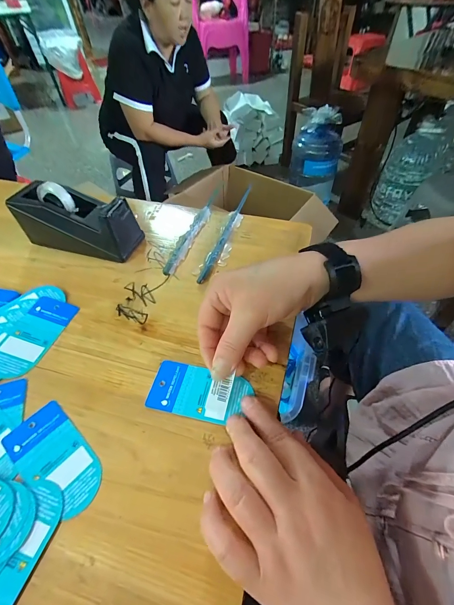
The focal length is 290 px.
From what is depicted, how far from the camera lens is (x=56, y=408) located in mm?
260

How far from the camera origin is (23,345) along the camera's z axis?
30.1 cm

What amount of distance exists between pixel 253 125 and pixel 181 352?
215.2 cm

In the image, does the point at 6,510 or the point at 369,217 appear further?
the point at 369,217

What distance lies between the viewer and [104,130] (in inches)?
56.50

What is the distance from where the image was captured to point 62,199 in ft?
1.183

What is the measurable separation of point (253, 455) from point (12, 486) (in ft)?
0.607

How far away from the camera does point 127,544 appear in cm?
19.9

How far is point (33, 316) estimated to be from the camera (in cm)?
32.3

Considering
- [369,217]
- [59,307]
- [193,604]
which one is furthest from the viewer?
[369,217]

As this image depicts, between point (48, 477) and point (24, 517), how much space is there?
0.026 m

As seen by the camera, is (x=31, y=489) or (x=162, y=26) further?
(x=162, y=26)

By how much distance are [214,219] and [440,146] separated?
1.604m

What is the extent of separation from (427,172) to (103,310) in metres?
1.673

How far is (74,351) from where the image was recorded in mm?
298

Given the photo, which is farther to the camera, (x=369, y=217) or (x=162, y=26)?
(x=369, y=217)

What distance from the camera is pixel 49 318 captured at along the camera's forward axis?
0.323 meters

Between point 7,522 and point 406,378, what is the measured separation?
1.734 ft

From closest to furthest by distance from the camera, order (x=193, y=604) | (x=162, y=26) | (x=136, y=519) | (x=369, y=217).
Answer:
(x=193, y=604) → (x=136, y=519) → (x=162, y=26) → (x=369, y=217)

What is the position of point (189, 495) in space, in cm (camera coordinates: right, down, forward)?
(-2.8, 14.4, 21.5)

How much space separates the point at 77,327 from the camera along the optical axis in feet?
1.040

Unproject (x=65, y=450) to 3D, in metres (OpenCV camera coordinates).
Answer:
(-0.131, 0.121, 0.238)

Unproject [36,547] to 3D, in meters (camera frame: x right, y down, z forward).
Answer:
(-0.129, 0.166, 0.199)
